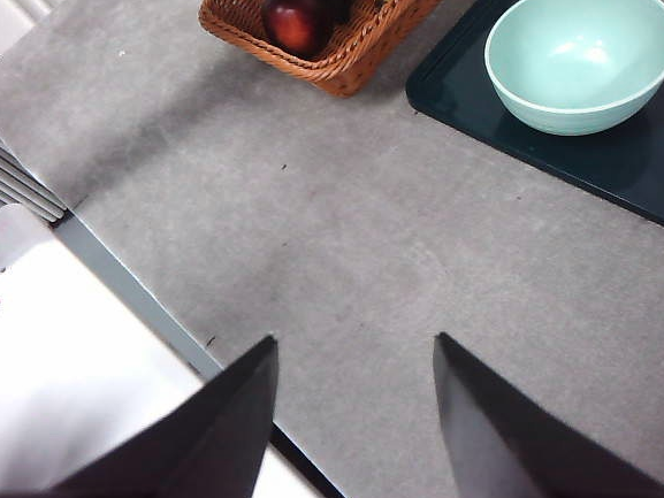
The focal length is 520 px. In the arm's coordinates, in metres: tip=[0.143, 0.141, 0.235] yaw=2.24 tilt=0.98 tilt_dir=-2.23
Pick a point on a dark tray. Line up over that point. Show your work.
Dark tray: at (649, 165)
Going straight down, the gripper lands at: (476, 473)
Offset right in the image ≈ 0.136 m
Offset up in the image ≈ 0.182 m
Image right, in the arm's axes = (cos(yaw), sin(yaw)) = (cos(2.24), sin(2.24)) = (-0.620, 0.784)
Image up, in the arm's axes = (-sin(yaw), cos(yaw)) = (-0.784, -0.620)
Move = offset right × image right + offset up × image up = 0.136 × (-0.620, 0.784) + 0.182 × (-0.784, -0.620) = (-0.227, -0.006) m
Goal = tip + move = (0.143, 0.141) + (-0.227, -0.006) = (-0.084, 0.135) m
Length of the move = √((-0.227)² + (-0.006)²) = 0.227 m
Lined up before moving (within 0.02 m)? 0.227 ≥ 0.02, so no
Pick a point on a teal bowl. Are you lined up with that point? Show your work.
Teal bowl: at (580, 53)
Going straight down, the gripper lands at: (476, 473)
Offset right in the image ≈ 0.114 m
Offset up in the image ≈ 0.282 m
Image right, in the arm's axes = (cos(yaw), sin(yaw)) = (cos(2.24), sin(2.24)) = (-0.620, 0.784)
Image up, in the arm's axes = (-sin(yaw), cos(yaw)) = (-0.784, -0.620)
Move = offset right × image right + offset up × image up = 0.114 × (-0.620, 0.784) + 0.282 × (-0.784, -0.620) = (-0.292, -0.085) m
Goal = tip + move = (0.143, 0.141) + (-0.292, -0.085) = (-0.149, 0.056) m
Length of the move = √((-0.292)² + (-0.085)²) = 0.304 m
Lined up (within 0.02 m)? 0.304 ≥ 0.02, so no
